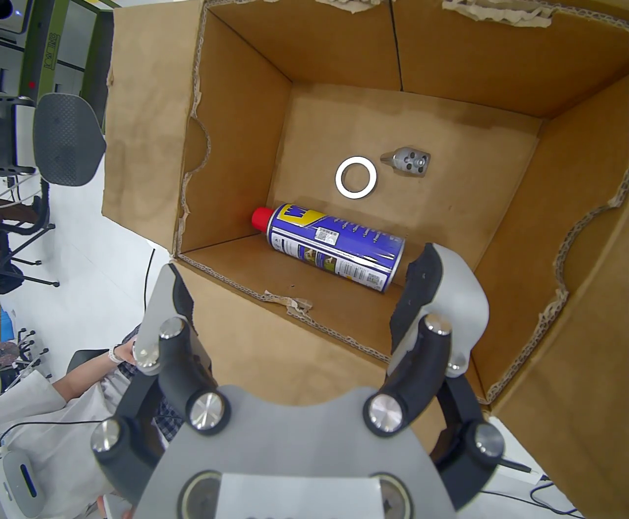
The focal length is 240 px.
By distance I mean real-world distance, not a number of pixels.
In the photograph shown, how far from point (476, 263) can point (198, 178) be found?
1.052 ft

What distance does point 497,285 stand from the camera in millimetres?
199

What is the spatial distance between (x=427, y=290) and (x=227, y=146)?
255 mm

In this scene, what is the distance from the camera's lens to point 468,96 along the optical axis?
218 millimetres

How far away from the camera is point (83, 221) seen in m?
1.654

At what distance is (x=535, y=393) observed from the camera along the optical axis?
0.118 m

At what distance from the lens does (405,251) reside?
290mm

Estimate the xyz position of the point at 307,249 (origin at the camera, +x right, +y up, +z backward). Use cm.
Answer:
(0.3, -0.2, -27.7)

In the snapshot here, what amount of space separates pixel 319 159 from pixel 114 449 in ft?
1.043

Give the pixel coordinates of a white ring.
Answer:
[356, 177]

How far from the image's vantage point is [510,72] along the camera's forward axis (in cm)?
15.6

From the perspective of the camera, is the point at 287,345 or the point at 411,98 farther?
the point at 411,98

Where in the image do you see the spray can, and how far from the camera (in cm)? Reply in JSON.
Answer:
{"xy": [334, 243], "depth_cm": 26.2}

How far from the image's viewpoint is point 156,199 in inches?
9.40

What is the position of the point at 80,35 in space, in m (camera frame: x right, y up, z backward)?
(-1.060, 1.015, -0.981)

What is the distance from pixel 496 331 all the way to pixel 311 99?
323 mm

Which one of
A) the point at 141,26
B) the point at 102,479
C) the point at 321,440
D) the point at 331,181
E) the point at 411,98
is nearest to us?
the point at 321,440

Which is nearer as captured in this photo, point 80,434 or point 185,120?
point 185,120

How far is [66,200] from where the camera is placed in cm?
171.3
